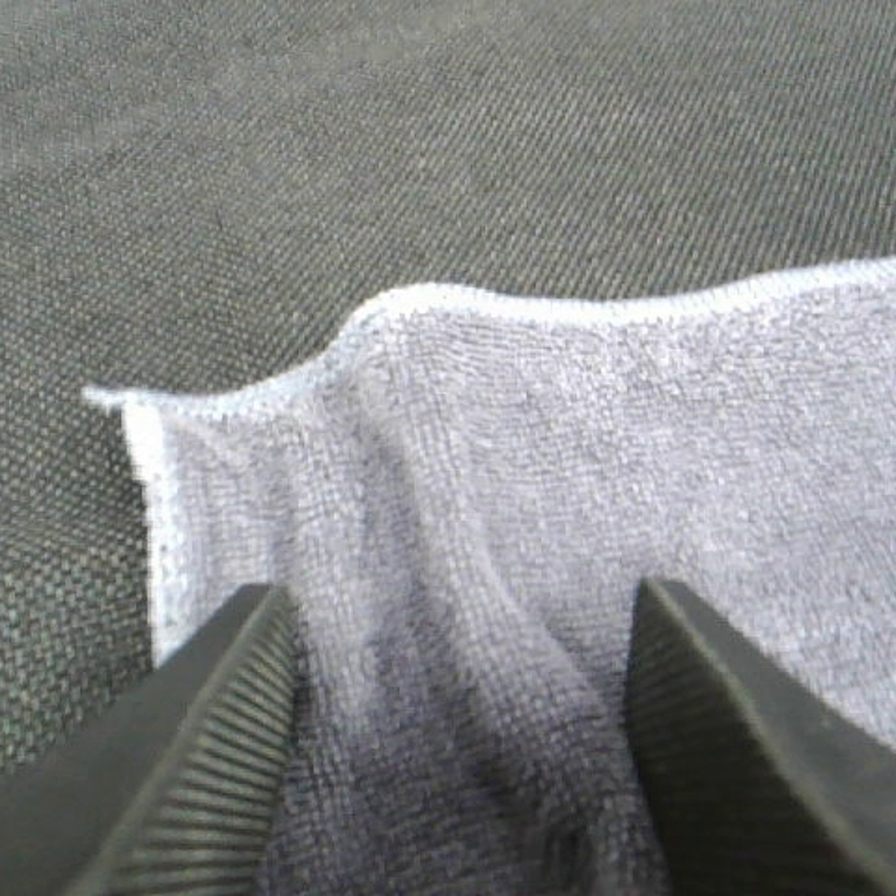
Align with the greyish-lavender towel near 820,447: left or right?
Right

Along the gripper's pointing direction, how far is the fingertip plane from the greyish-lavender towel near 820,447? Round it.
4 centimeters

